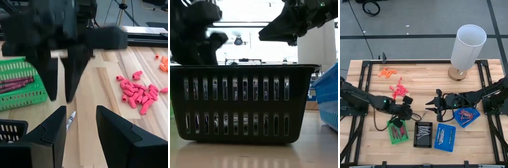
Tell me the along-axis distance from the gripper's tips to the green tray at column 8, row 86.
234 millimeters
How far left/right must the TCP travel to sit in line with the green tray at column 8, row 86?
Left 152 millimeters
